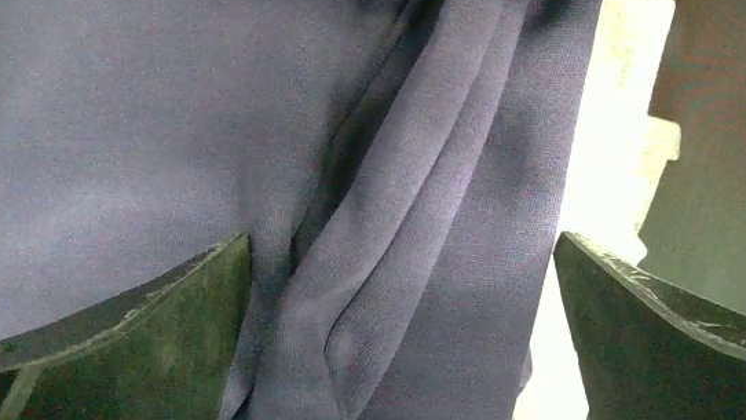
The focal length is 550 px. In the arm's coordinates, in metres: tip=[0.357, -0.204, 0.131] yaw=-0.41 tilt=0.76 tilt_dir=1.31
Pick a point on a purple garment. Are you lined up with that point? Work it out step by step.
Purple garment: pixel (158, 32)
Spot straight below the gripper: (400, 223)
Offset right in the image ~ -0.063 m
Offset up in the image ~ 0.052 m
Image right, in the arm's axes = (cos(yaw), sin(yaw)) = (cos(-0.41), sin(-0.41)) = (0.917, -0.399)
Image up, in the arm's axes = (-sin(yaw), cos(yaw)) = (0.399, 0.917)
Move = offset right * image right + offset up * image up = -0.063 * (0.917, -0.399) + 0.052 * (0.399, 0.917) = (-0.037, 0.073) m
Goal = tip + move = (0.357, -0.204) + (-0.037, 0.073) = (0.320, -0.131) m
Distance to move = sqrt((-0.037)**2 + 0.073**2) = 0.082 m
Lined up (within 0.02 m)? 0.082 >= 0.02, so no
